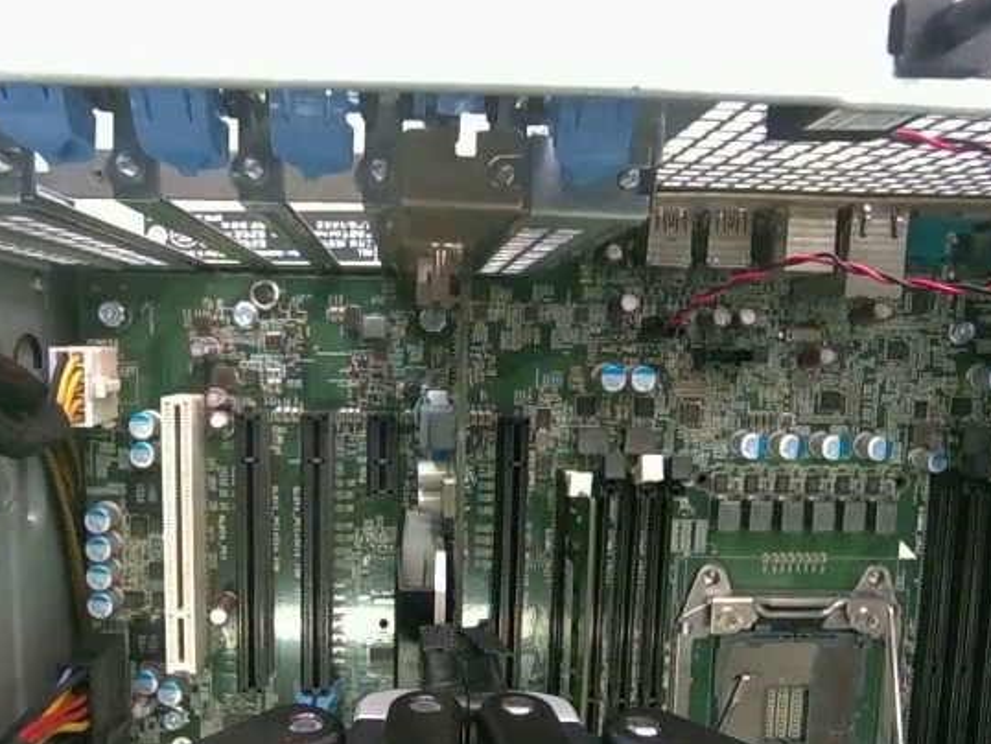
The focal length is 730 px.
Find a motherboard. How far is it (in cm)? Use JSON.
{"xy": [669, 490], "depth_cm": 22.3}
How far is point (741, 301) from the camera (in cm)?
22.7
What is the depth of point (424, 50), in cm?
7.6
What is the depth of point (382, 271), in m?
0.23
